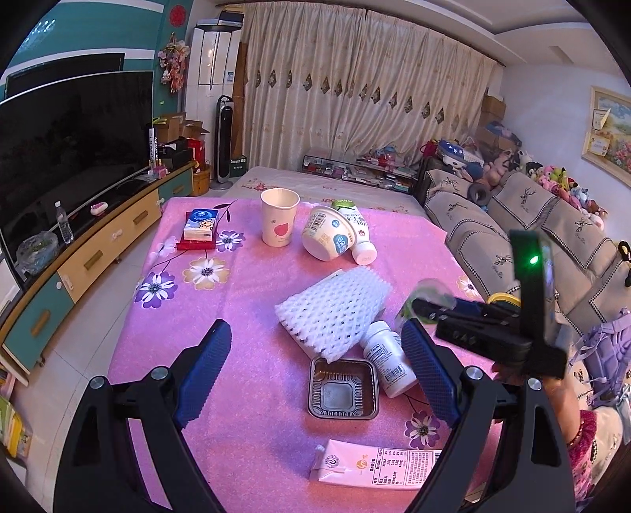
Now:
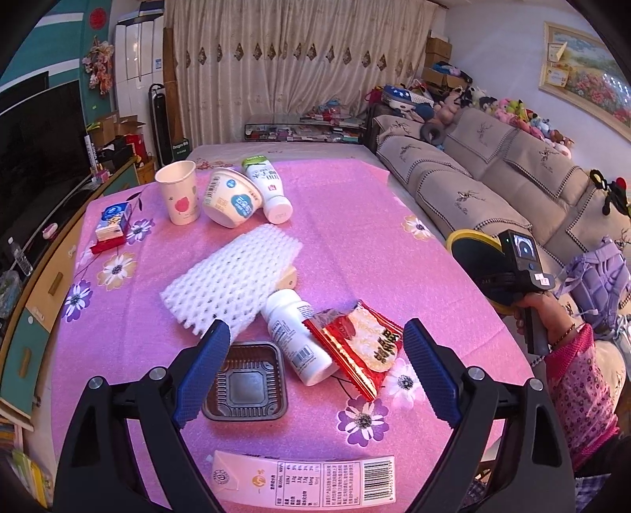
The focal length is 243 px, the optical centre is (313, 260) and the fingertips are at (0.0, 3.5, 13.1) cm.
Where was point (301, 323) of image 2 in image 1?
[396, 348]
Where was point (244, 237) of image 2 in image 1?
[348, 273]
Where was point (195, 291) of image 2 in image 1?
[312, 310]
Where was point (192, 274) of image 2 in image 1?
[307, 295]
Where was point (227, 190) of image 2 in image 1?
[332, 228]
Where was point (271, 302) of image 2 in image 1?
[372, 329]
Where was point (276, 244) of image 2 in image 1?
[375, 284]
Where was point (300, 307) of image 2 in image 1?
[395, 336]
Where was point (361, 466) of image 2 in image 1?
[433, 454]
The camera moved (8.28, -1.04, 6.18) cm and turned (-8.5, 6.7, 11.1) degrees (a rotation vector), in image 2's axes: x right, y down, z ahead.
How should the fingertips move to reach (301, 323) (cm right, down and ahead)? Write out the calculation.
Match in image 1: (396, 348)
Lens distortion: too large to triangulate
Depth ≈ 19.5 cm
Right of the camera = (x - centre x) · depth / focal length = (301 - 313) · 19.5 / 243 = -1.0 cm
Down from the camera = (y - centre y) · depth / focal length = (323 - 260) · 19.5 / 243 = 5.1 cm
From the fingertips = (right, down, depth) - fingertips = (-1.0, 5.1, 19.5) - (0.0, 3.5, 13.1) = (-1.0, 1.6, 6.4) cm
If I closed now, would that point be between the fingertips? no
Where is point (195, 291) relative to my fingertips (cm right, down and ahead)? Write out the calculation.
Match in image 1: (312, 310)
Lens distortion: too large to triangulate
Depth ≈ 20.4 cm
Right of the camera ≈ -10.8 cm
Down from the camera ≈ 2.9 cm
From the fingertips = (right, down, depth) - fingertips = (-10.8, 2.9, 20.4) - (0.0, 3.5, 13.1) = (-10.8, -0.6, 7.3) cm
If I closed now, would that point be between the fingertips? no
